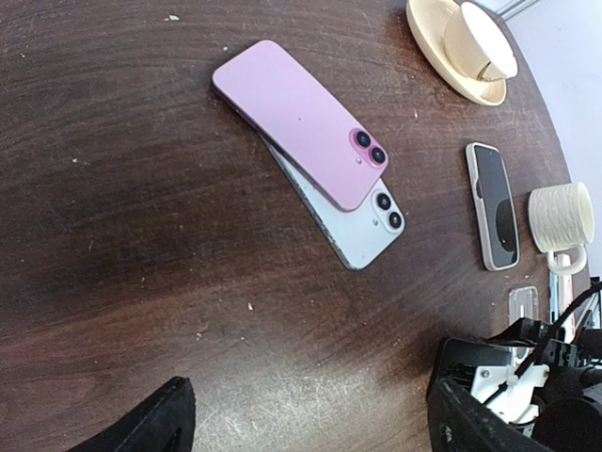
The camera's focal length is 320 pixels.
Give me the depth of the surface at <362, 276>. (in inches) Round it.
10
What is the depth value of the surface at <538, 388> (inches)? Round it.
8
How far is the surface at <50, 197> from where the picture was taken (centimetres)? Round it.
15
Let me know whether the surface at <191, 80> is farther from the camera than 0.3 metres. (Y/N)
N
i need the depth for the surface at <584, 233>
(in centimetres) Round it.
32
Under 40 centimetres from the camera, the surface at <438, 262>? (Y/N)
Y
